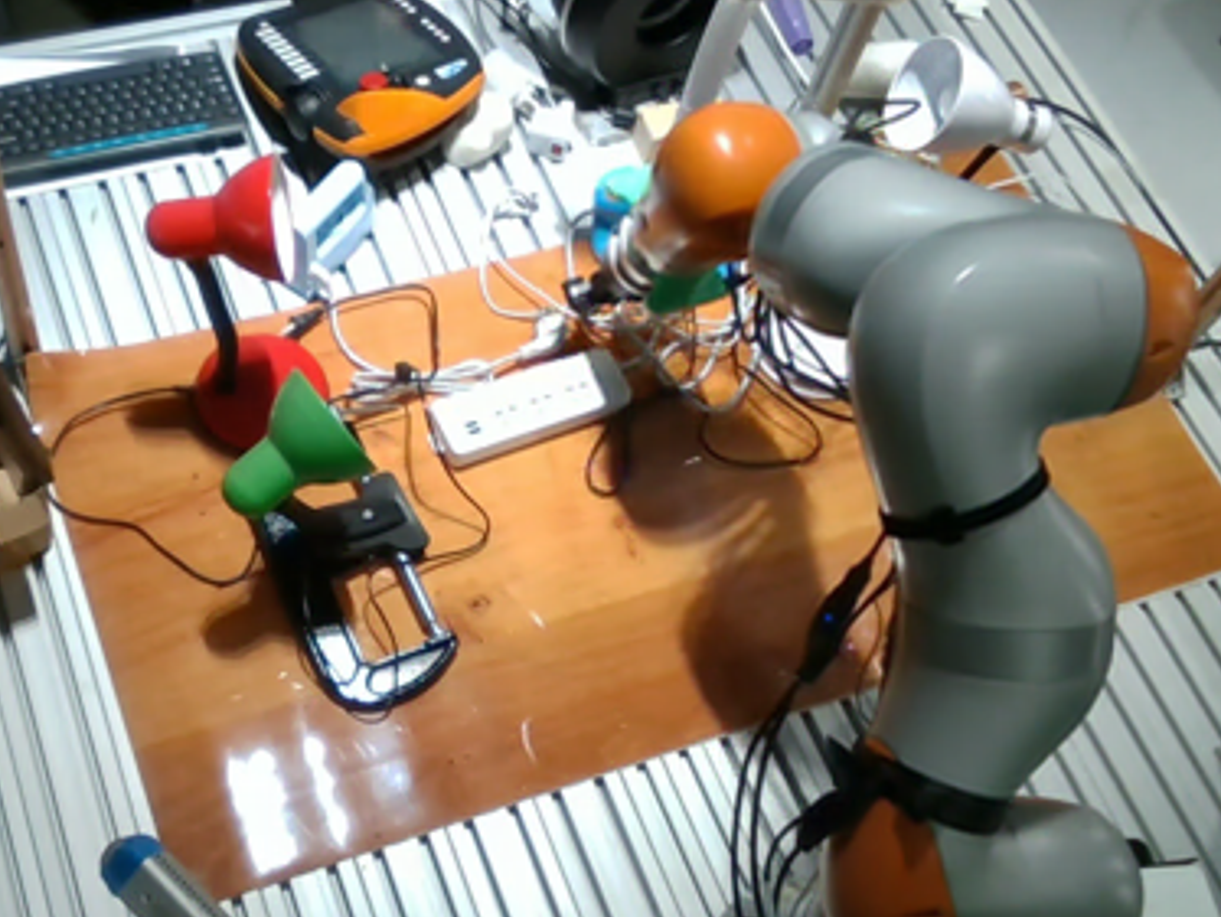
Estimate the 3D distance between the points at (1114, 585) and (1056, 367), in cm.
15.7
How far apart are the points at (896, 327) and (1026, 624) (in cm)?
20.1
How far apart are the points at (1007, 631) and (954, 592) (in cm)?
3.9
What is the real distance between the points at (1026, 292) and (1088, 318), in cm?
4.0
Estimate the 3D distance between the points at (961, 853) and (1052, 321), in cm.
33.4
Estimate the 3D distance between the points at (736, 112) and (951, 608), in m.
0.477
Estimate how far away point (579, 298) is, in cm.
150.4
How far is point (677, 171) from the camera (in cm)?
120.5
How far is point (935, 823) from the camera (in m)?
0.938
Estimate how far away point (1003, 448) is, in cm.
87.4
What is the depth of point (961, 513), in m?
0.893
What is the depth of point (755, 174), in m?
1.177
